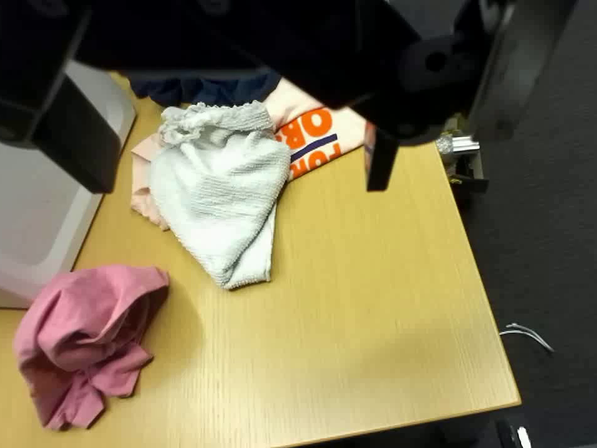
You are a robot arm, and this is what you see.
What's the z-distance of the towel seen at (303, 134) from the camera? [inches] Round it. Approximately 26 inches
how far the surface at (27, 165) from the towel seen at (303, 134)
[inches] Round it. Approximately 16 inches
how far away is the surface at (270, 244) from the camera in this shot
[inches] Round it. Approximately 23 inches
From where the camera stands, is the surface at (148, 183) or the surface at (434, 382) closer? The surface at (434, 382)
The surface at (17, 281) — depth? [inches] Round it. Approximately 26 inches
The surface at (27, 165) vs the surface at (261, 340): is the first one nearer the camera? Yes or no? No
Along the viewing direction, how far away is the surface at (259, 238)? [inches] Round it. Approximately 24 inches
